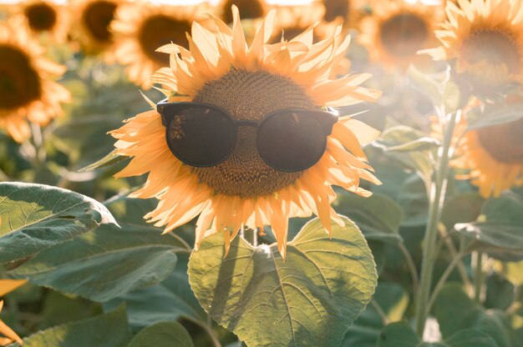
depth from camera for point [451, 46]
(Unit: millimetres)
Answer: ~1010 mm
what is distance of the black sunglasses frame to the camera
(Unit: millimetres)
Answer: ~818 mm
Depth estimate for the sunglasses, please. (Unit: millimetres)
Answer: ~827 mm
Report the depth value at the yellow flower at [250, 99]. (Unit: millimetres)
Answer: ~840 mm
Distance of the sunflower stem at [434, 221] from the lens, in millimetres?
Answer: ~1080 mm
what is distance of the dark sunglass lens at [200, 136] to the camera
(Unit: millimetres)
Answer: ~829 mm
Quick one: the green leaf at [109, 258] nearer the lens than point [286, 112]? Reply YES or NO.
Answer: NO
